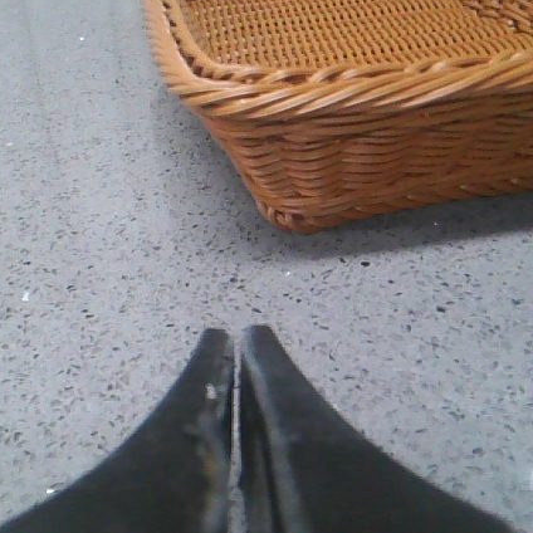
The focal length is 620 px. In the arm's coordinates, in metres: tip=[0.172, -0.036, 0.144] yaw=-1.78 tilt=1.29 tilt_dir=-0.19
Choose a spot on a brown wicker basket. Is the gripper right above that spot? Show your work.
Brown wicker basket: at (395, 136)
Spot straight below the gripper: (233, 514)
Error right in the image ≈ 0.049 m
Error up in the image ≈ 0.091 m
Image right, in the arm's axes = (cos(yaw), sin(yaw)) = (cos(-1.78), sin(-1.78)) = (-0.208, -0.978)
Image up, in the arm's axes = (-sin(yaw), cos(yaw)) = (0.978, -0.208)
Move = error right × image right + error up × image up = 0.049 × (-0.208, -0.978) + 0.091 × (0.978, -0.208) = (0.079, -0.067) m
Goal = tip + move = (0.172, -0.036) + (0.079, -0.067) = (0.251, -0.103) m
Distance to move = √(0.079² + (-0.067)²) = 0.104 m
Lined up (within 0.02 m)? 0.104 ≥ 0.02, so no
